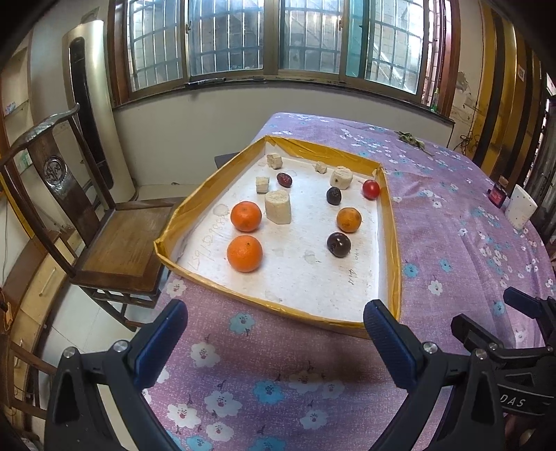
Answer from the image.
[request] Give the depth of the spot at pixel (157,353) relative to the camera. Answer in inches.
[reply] approx. 2.7 in
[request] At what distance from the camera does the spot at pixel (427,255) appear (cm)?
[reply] approx. 23.5 cm
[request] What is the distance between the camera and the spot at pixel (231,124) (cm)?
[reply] approx. 131.2 cm
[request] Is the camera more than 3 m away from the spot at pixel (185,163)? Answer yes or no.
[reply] no
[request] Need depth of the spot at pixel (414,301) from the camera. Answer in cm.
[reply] approx. 18.9 cm
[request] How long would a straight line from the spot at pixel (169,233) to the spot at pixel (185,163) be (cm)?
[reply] approx. 163.4 cm
